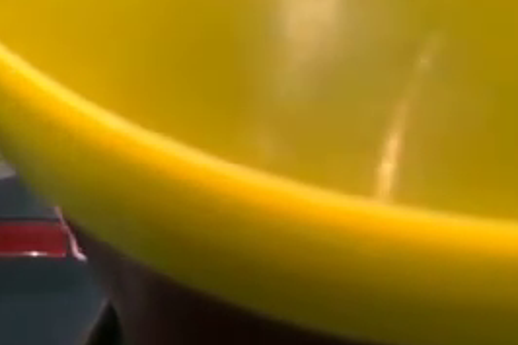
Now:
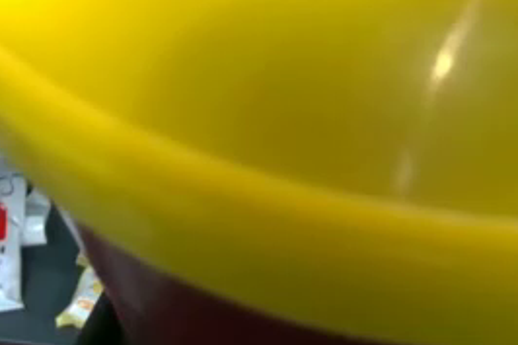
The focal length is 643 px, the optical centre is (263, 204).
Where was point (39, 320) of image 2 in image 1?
out of view
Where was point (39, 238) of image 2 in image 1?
out of view
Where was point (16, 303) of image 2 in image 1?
out of view
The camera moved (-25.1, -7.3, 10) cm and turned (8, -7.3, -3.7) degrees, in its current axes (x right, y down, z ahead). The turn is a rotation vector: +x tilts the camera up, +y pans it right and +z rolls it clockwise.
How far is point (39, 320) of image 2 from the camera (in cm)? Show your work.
In image 1: out of view, so can't triangulate
Depth: about 65.8 cm
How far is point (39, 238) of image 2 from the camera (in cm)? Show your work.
In image 1: out of view, so can't triangulate
Depth: about 69.3 cm
